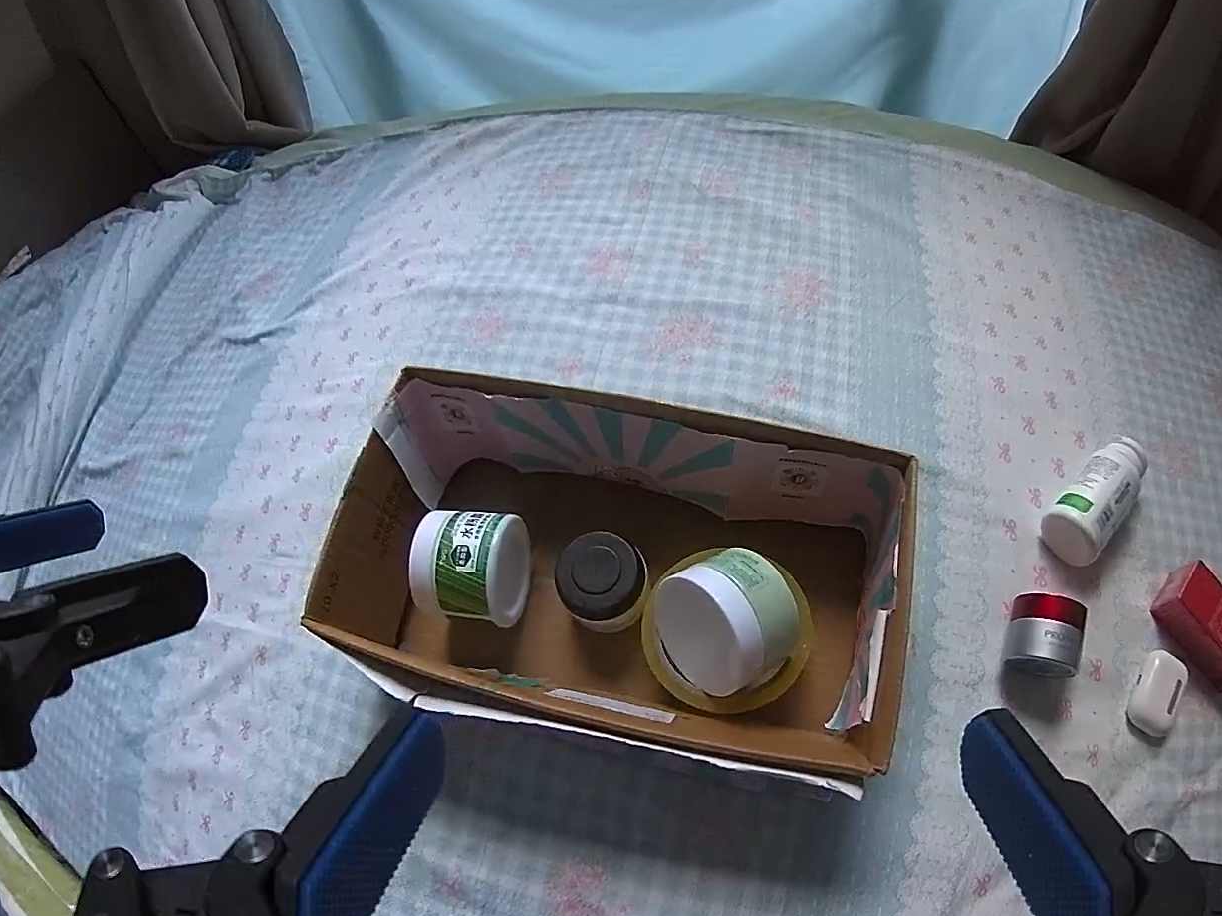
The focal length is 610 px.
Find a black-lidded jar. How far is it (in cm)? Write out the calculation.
Location: (601, 575)
Edges: (601, 531), (601, 631)
Size in pixels = 631 - 531 = 100 px
Actual size ≈ 5.7 cm
Depth = focal length * actual size / size in pixels = 610 * 5.7 / 100 = 34.8 cm
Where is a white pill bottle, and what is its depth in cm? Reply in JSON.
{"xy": [1077, 527], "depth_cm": 34.2}
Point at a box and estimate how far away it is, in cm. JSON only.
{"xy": [678, 482], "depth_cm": 37.2}
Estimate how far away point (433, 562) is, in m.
0.320
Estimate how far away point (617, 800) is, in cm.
33.2
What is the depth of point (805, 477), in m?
0.336
